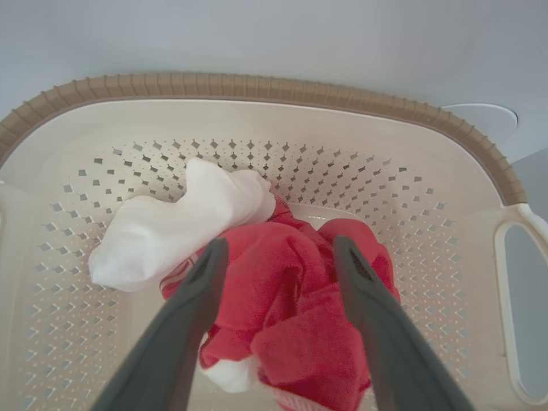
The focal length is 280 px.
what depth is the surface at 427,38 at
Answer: 6.4 in
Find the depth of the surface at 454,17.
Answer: 5.9 in
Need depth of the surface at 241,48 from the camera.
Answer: 6.7 in
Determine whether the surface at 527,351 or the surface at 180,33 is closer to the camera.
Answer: the surface at 180,33
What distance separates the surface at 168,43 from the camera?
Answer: 6.4 in
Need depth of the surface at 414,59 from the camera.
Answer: 7.1 in
